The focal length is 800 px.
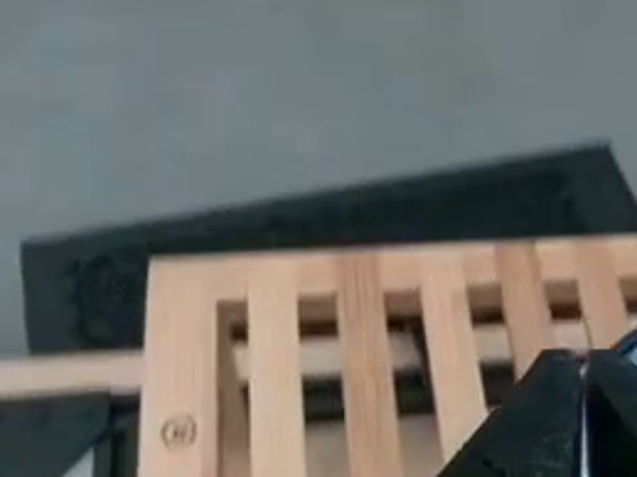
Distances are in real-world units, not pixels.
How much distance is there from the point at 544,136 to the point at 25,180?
890mm

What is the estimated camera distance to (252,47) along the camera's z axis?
1582 millimetres

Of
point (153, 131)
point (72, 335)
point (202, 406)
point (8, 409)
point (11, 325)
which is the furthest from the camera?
point (153, 131)

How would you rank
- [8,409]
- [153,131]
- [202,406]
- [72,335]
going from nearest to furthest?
[202,406] → [8,409] → [72,335] → [153,131]

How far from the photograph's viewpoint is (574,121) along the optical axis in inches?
59.62

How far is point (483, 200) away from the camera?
872 mm

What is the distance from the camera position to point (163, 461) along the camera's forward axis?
0.799 ft

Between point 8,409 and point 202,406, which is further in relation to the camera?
point 8,409

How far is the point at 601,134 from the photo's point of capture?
149.6 cm

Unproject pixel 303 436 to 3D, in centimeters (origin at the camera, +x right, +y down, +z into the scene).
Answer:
(-0.3, 6.0, 24.7)

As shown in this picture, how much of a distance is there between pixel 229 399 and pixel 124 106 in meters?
1.291

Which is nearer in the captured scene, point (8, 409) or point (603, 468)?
point (603, 468)

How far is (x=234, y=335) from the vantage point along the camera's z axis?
0.273 metres

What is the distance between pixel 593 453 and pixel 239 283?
7.69 inches

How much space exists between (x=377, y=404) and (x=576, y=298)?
0.082 metres

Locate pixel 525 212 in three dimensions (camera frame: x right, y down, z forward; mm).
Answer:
(229, -29, 861)

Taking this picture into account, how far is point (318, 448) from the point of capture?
258mm

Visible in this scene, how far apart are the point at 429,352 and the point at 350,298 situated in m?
0.032

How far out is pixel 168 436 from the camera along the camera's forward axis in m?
0.247

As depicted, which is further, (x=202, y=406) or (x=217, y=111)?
(x=217, y=111)

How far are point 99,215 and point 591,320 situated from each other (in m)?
1.172

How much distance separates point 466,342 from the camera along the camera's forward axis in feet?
0.856

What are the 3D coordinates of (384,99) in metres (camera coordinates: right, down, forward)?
(0.130, -0.262, 1.521)
